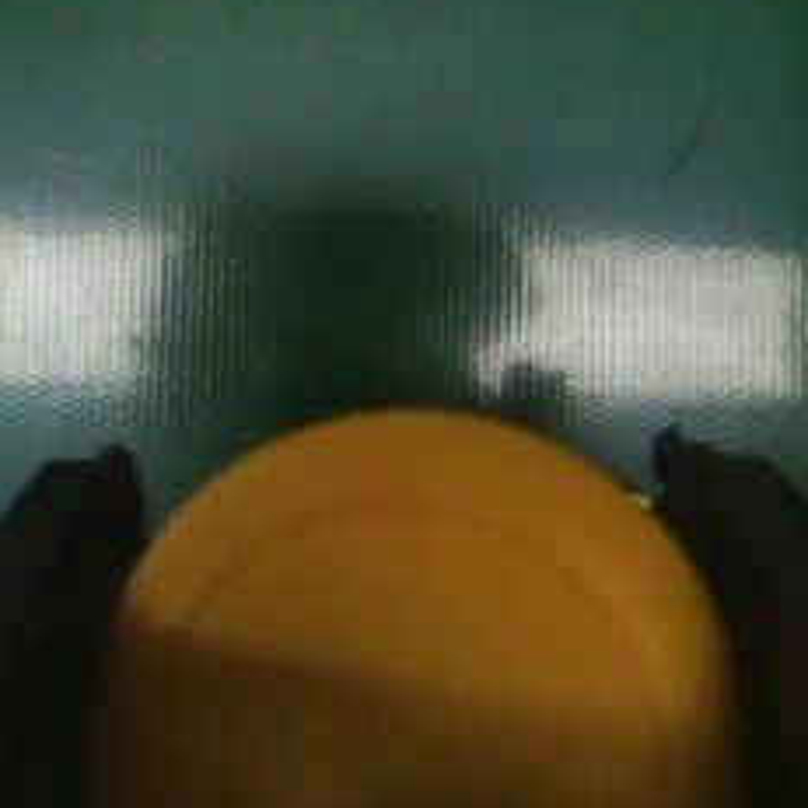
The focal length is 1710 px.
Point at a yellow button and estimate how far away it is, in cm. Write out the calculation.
Position in the image: (424, 697)
Edge pixels: (99, 755), (736, 755)
Apparent size = 736 - 99 = 637 px
Actual size ~ 3.9 cm
Distance = focal length * actual size / apparent size = 1710 * 3.9 / 637 = 10.5 cm
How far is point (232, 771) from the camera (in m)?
0.101
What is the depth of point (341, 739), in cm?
10.1
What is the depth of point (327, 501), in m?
0.108
